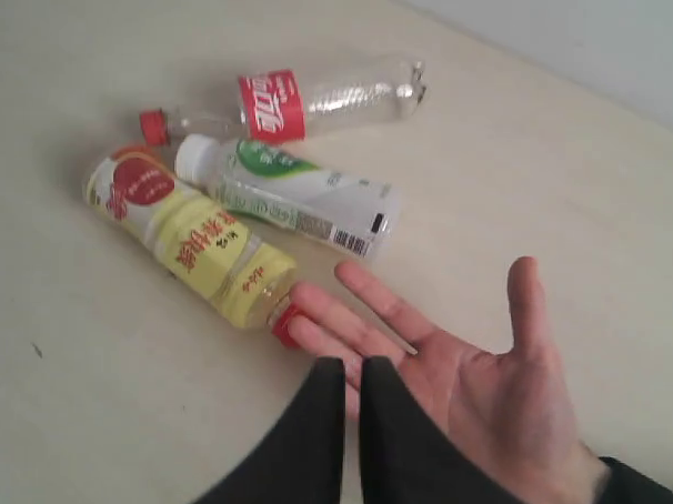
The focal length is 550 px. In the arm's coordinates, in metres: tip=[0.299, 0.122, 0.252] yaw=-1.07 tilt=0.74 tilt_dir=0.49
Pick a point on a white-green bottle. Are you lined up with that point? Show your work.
White-green bottle: at (291, 189)
Spot straight below the gripper: (340, 444)
Gap right in the image ≈ -0.039 m
Gap up in the image ≈ 0.171 m
Image right, in the arm's axes = (cos(yaw), sin(yaw)) = (cos(-1.07), sin(-1.07)) = (0.480, -0.877)
Image up, in the arm's axes = (-sin(yaw), cos(yaw)) = (0.877, 0.480)
Move = gap right × image right + gap up × image up = -0.039 × (0.480, -0.877) + 0.171 × (0.877, 0.480) = (0.131, 0.116) m
Target = tip + move = (0.299, 0.122) + (0.131, 0.116) = (0.430, 0.238) m
Distance to move = √(0.131² + 0.116²) = 0.175 m
Lined up (within 0.02 m)? 0.175 ≥ 0.02, so no
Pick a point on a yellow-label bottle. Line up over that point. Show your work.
Yellow-label bottle: at (191, 250)
Spot straight below the gripper: (340, 444)
Gap right in the image ≈ -0.103 m
Gap up in the image ≈ 0.120 m
Image right, in the arm's axes = (cos(yaw), sin(yaw)) = (cos(-1.07), sin(-1.07)) = (0.480, -0.877)
Image up, in the arm's axes = (-sin(yaw), cos(yaw)) = (0.877, 0.480)
Move = gap right × image right + gap up × image up = -0.103 × (0.480, -0.877) + 0.120 × (0.877, 0.480) = (0.056, 0.148) m
Target = tip + move = (0.299, 0.122) + (0.056, 0.148) = (0.355, 0.270) m
Distance to move = √(0.056² + 0.148²) = 0.158 m
Lined up before moving (within 0.02 m)? 0.158 ≥ 0.02, so no
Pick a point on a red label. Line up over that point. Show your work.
Red label: at (298, 102)
Spot straight below the gripper: (340, 444)
Gap right in the image ≈ -0.039 m
Gap up in the image ≈ 0.256 m
Image right, in the arm's axes = (cos(yaw), sin(yaw)) = (cos(-1.07), sin(-1.07)) = (0.480, -0.877)
Image up, in the arm's axes = (-sin(yaw), cos(yaw)) = (0.877, 0.480)
Move = gap right × image right + gap up × image up = -0.039 × (0.480, -0.877) + 0.256 × (0.877, 0.480) = (0.206, 0.157) m
Target = tip + move = (0.299, 0.122) + (0.206, 0.157) = (0.505, 0.279) m
Distance to move = √(0.206² + 0.157²) = 0.259 m
Lined up before moving (within 0.02 m)? 0.259 ≥ 0.02, so no
